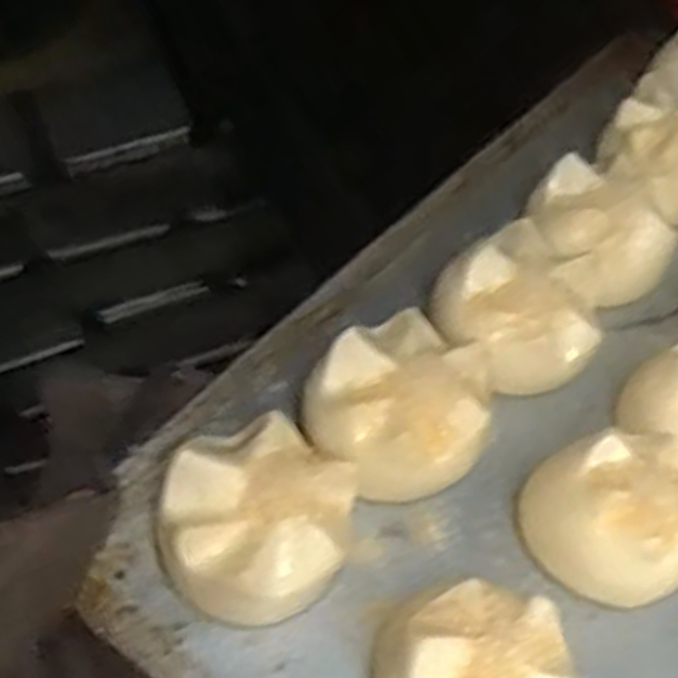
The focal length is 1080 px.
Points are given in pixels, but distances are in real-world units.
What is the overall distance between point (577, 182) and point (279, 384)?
0.160 metres

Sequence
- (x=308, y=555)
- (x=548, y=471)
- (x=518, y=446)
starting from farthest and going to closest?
(x=518, y=446)
(x=548, y=471)
(x=308, y=555)

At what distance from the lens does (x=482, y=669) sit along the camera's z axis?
0.320 m

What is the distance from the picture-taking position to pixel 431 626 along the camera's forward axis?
1.072 feet

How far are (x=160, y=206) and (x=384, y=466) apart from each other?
72.3 cm

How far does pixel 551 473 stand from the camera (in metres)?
0.386

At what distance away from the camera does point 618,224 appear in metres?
0.457

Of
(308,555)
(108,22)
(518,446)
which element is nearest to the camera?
(308,555)

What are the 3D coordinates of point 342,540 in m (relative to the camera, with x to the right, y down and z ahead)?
(0.001, 0.067, 0.353)

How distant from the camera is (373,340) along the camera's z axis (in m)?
0.397

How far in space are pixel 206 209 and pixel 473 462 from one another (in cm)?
72.0

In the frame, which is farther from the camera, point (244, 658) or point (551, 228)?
point (551, 228)

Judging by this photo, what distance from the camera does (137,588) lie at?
0.372 metres

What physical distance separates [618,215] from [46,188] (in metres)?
0.650

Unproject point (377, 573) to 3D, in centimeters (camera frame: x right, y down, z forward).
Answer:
(1.4, 8.4, 38.4)

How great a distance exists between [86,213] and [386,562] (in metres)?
0.713

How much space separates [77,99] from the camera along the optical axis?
1.073 metres

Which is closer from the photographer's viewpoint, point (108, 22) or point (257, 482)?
point (257, 482)

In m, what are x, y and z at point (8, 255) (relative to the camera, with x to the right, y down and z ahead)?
(-0.317, -0.079, 1.055)

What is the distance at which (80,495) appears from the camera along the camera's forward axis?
365 mm

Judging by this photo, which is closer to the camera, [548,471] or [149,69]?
[548,471]

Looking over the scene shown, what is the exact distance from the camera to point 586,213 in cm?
45.9

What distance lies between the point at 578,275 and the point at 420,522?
0.413 ft
